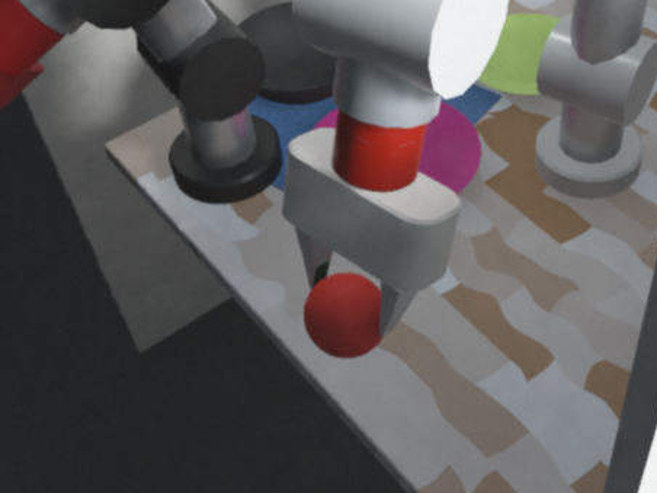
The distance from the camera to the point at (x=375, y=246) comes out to 64.0 centimetres.
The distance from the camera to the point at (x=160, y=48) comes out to 96.7 centimetres.
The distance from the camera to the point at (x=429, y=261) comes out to 63.2 centimetres.
